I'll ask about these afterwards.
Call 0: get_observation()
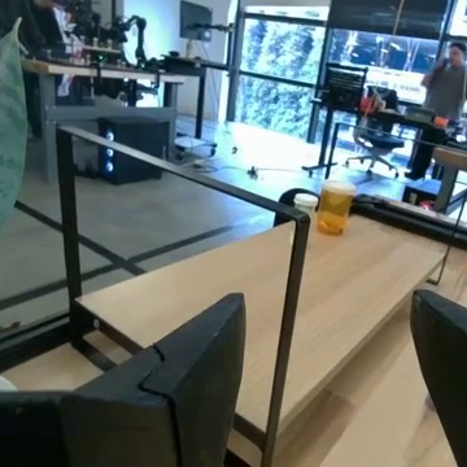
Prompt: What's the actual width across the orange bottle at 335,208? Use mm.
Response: 45 millimetres

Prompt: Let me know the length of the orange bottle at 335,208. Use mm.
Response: 70 millimetres

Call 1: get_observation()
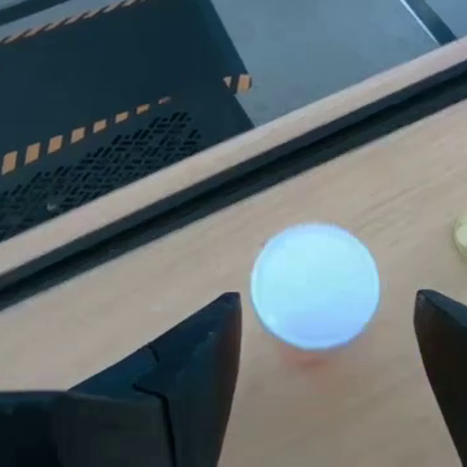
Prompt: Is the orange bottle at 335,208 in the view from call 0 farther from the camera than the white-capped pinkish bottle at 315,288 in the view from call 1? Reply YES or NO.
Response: YES

